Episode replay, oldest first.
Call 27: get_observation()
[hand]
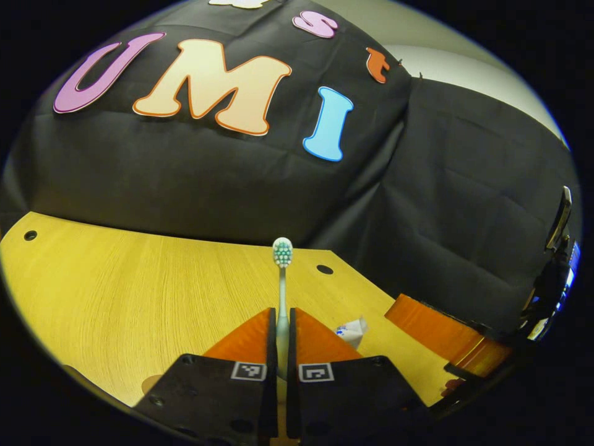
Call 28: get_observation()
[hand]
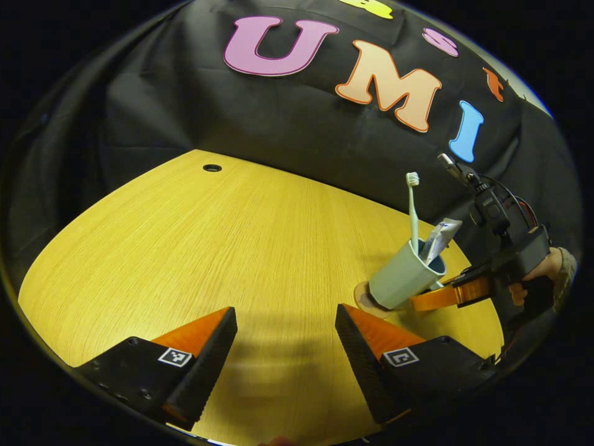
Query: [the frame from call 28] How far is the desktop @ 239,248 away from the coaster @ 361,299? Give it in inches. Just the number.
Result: 8.2
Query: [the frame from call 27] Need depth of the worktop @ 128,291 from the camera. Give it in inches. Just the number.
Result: 8.4
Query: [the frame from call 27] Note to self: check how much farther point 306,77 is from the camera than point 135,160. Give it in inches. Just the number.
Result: 5.0
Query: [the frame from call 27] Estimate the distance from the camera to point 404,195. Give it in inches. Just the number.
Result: 28.2
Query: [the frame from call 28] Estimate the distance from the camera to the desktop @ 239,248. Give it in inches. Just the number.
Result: 11.4
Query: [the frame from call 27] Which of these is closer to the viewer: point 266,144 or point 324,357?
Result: point 324,357
